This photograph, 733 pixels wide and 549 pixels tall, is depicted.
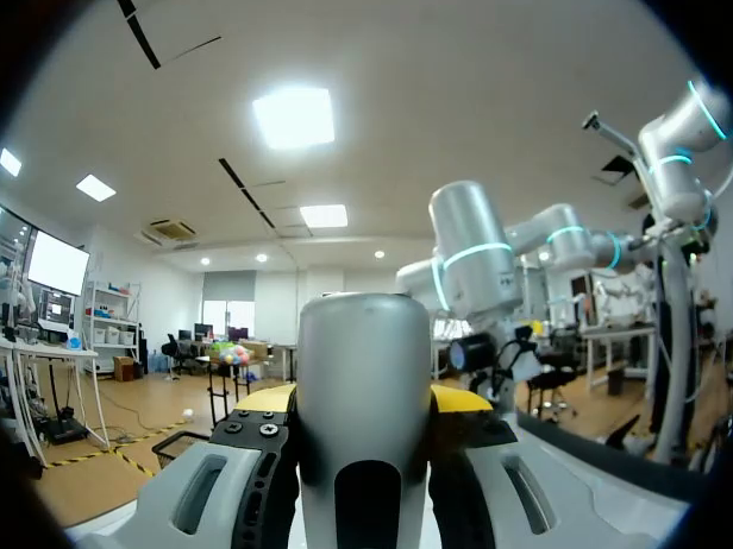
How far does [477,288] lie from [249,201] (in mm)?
3211

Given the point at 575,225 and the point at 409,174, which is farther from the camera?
the point at 409,174

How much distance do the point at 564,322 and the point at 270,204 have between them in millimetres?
5544

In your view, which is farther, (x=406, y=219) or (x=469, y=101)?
(x=406, y=219)

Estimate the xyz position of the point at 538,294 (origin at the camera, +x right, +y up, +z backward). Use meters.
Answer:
(3.514, -0.384, -4.286)

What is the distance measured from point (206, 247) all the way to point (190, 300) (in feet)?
6.348

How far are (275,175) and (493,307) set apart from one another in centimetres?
269.4

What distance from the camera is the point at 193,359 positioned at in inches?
150.98

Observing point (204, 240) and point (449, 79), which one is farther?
point (204, 240)

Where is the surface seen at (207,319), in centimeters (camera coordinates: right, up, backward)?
(-358.8, -99.0, -482.2)

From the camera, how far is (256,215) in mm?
3290

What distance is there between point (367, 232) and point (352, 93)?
267.2 cm

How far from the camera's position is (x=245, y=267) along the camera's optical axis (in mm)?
5108

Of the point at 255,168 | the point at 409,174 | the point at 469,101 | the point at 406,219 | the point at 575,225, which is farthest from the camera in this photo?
the point at 406,219

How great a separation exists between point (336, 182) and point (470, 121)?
5.207ft

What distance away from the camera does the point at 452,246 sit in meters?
0.315

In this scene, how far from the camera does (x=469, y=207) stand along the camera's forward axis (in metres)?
0.310

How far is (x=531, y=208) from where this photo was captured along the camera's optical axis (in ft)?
10.294

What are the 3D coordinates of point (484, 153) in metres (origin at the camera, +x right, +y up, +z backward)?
(1.198, 1.235, -2.150)

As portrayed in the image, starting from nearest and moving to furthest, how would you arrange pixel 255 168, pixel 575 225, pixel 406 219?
pixel 575 225 < pixel 255 168 < pixel 406 219

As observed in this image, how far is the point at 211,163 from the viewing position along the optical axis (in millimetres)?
2026

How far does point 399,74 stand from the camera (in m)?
1.348

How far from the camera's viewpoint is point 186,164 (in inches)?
75.85
